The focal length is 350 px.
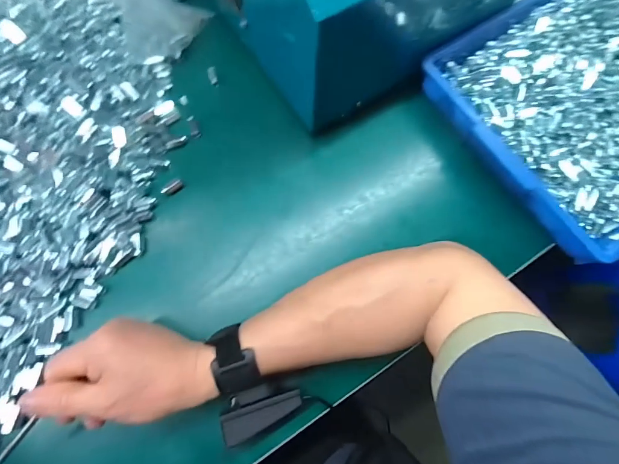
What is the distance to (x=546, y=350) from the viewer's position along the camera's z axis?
209 mm

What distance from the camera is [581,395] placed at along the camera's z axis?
0.601 feet

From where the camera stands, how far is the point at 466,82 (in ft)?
1.32

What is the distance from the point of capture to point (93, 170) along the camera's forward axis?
35.3 centimetres

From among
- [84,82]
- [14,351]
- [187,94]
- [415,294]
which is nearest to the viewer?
[415,294]

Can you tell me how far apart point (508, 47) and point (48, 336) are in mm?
584

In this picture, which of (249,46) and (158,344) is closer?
(158,344)

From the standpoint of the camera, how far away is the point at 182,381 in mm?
276

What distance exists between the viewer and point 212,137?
394mm

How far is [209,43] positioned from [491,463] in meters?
0.49

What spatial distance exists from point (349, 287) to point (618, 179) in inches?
13.38

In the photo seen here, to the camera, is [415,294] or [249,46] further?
[249,46]

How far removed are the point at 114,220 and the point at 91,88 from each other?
138mm

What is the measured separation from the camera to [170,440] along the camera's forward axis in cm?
32.7

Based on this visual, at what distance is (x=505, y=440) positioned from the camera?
187 mm

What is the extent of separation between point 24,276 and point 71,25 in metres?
0.28

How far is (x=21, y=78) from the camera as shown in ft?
1.09

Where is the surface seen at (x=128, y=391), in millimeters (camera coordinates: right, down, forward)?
(-135, 119, 265)

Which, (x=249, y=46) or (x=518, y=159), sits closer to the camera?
(x=518, y=159)

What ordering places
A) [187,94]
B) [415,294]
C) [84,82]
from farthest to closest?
[187,94] > [84,82] > [415,294]

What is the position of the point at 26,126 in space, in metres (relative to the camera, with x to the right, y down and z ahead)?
(-0.270, -0.102, 0.338)

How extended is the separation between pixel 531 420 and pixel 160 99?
43.9 cm

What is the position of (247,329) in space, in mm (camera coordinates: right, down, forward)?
(-52, 83, 297)
